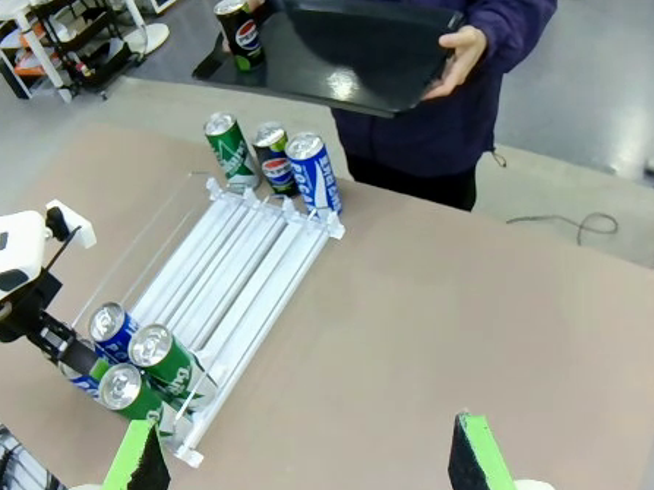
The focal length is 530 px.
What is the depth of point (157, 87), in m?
2.591
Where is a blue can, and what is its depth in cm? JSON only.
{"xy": [307, 152], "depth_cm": 68.3}
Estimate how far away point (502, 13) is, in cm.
57.7
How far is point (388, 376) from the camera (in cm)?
61.7
